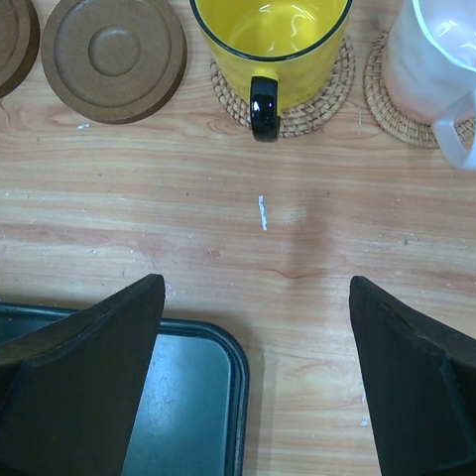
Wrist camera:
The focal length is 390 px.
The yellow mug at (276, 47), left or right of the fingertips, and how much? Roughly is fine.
It comes to 1 cm to the right.
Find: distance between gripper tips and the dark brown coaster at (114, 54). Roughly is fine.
24 cm away.
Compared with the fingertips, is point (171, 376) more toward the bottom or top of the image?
Point (171, 376) is nearer the bottom of the image than the fingertips.
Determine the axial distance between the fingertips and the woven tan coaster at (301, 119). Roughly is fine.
Around 17 cm forward.
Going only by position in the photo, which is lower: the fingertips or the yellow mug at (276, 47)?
In the photo, the fingertips appear lower than the yellow mug at (276, 47).
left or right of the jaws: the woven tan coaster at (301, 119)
Right, judging by the image.
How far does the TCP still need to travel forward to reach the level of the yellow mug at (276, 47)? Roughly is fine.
Looks like 21 cm.
